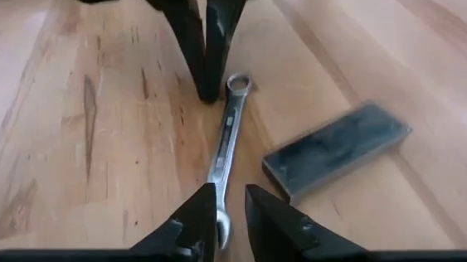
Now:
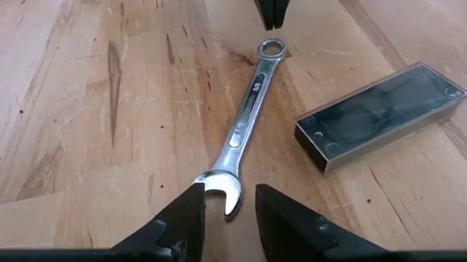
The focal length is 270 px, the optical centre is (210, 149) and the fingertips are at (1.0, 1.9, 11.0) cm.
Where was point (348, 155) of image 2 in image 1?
[309, 188]
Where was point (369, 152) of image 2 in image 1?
[329, 184]
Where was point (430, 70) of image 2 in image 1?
[379, 108]
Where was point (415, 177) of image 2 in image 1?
[371, 207]
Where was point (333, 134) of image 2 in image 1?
[296, 169]
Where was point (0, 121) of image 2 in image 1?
out of view
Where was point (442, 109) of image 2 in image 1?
[391, 143]
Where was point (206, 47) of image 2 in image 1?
[180, 82]
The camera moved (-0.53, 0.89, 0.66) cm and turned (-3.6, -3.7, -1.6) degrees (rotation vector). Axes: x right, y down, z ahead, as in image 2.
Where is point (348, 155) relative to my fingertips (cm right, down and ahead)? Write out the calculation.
Same point in image 1: (309, 188)
Lens distortion: small
With the camera's turn undone = (309, 188) rotated by (3.6, 3.7, 1.6) degrees = (328, 175)
Shift in x = 328 − 348 = -20 px
Pixels from centre = 328 − 210 = 118 px
Depth = (focal length × move right − pixels from centre × move ahead) ÷ shift = (270 × (-0.53) − 118 × 0.66) ÷ (-20) = (-143.1 − 77.88) ÷ (-20) = -220.98 ÷ (-20) = 11.0 cm
Right of the camera = (x − centre x) × depth ÷ focal length = (348 − 210) × 11.0 ÷ 270 = 5.6 cm
Down from the camera = (y − centre y) × depth ÷ focal length = (155 − 149) × 11.0 ÷ 270 = 0.2 cm
Offset = (right, down, depth) − fingertips = (5.6, 0.2, 11.0) − (1.0, 1.9, 11.0) = (4.6, -1.7, 0.0) cm
Between the fingers? maybe
